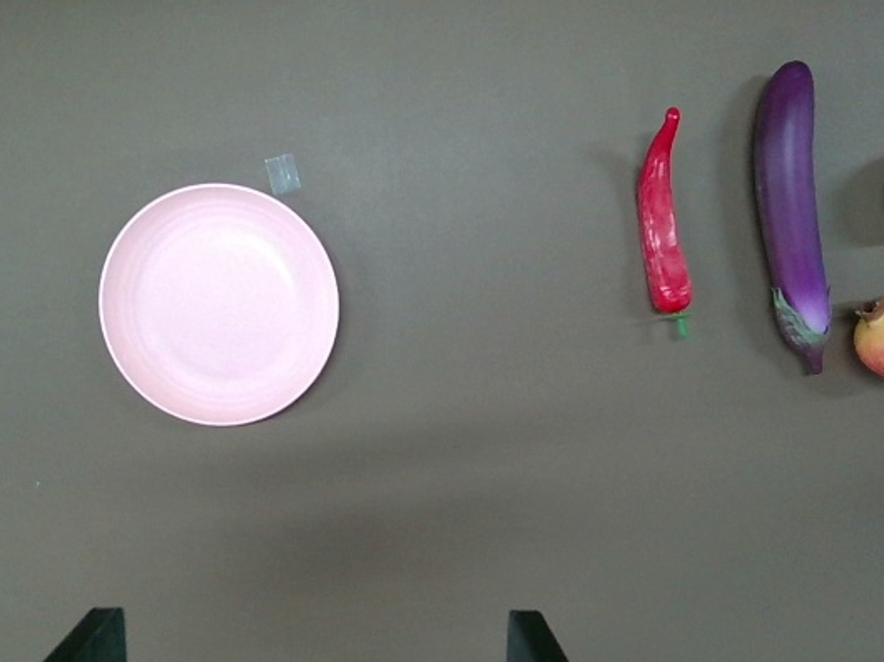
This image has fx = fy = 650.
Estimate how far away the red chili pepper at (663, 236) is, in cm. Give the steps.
Physical size ≈ 14.5 cm
Opposite edges: (657, 133), (669, 315)
Size in the image = √((669 − 657)² + (315 − 133)²) = 182 px
Distance from the camera = focal length × physical size ÷ size in the image = 650 × 14.5 ÷ 182 = 51.8 cm
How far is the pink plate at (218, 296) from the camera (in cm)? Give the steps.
Physical size ≈ 19.6 cm
Opposite edges: (218, 184), (218, 425)
Size in the image = 425 − 184 = 241 px
Distance from the camera = focal length × physical size ÷ size in the image = 650 × 19.6 ÷ 241 = 52.9 cm
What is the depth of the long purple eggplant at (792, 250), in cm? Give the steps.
Physical size ≈ 23.0 cm
Opposite edges: (779, 68), (801, 355)
Size in the image = √((801 − 779)² + (355 − 68)²) = 288 px
Distance from the camera = focal length × physical size ÷ size in the image = 650 × 23.0 ÷ 288 = 51.9 cm
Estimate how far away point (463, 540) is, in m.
0.576
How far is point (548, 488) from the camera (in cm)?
56.9
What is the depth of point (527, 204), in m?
0.540
